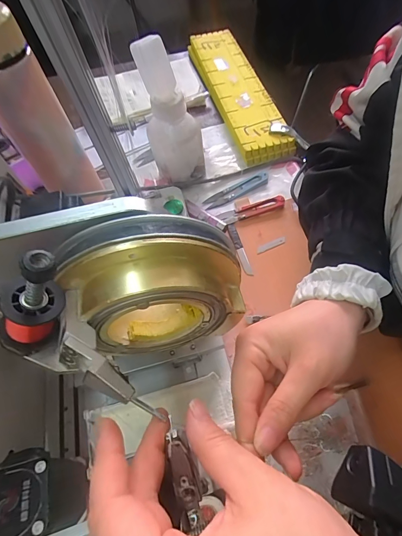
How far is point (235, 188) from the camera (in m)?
0.452
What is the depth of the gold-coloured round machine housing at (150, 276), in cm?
20.6
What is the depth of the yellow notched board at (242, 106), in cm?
55.9
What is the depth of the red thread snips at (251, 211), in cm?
43.6
